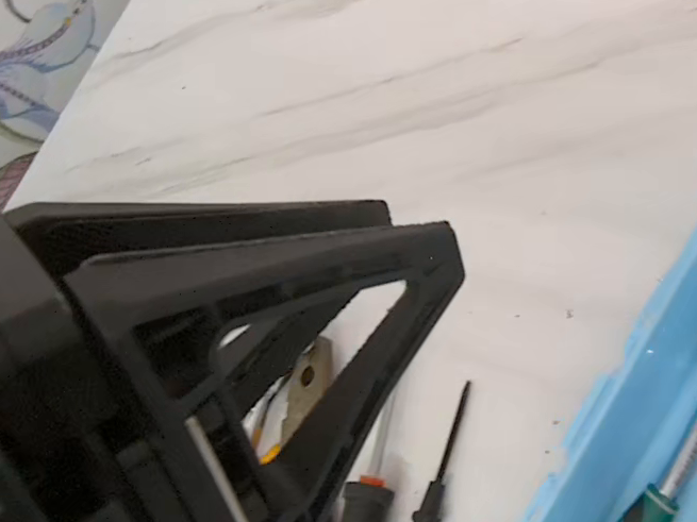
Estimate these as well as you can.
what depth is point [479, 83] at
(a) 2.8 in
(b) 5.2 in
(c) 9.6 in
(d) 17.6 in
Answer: d
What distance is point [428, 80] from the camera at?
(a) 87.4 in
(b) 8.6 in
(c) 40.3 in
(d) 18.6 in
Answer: d
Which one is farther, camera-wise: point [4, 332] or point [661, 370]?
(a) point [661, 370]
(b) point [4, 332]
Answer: a
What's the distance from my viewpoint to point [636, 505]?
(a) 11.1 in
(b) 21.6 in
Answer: a
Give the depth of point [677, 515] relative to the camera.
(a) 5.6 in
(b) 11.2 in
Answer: b
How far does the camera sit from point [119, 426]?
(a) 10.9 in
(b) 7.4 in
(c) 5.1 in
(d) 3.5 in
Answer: c
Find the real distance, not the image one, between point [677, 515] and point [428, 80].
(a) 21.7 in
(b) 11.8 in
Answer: b
